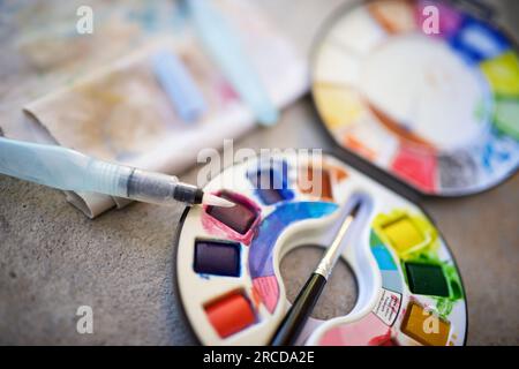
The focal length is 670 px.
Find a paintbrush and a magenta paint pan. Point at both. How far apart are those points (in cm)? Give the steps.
Paintbrush: at (313, 288), depth ≈ 27.9 cm
Magenta paint pan: at (233, 217), depth ≈ 28.7 cm
Offset across the image ≈ 4.5 cm
Depth offset = 28.7 − 27.9 = 0.8 cm
Total distance = √(offset across the image² + depth offset²) = √(4.5² + 0.8²) = 4.6 cm
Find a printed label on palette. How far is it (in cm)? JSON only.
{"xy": [388, 307], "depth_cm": 28.3}
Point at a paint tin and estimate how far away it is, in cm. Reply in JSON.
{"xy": [314, 217], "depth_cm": 30.0}
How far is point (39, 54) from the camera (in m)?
0.347
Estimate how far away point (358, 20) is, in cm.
39.0
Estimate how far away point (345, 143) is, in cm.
35.7
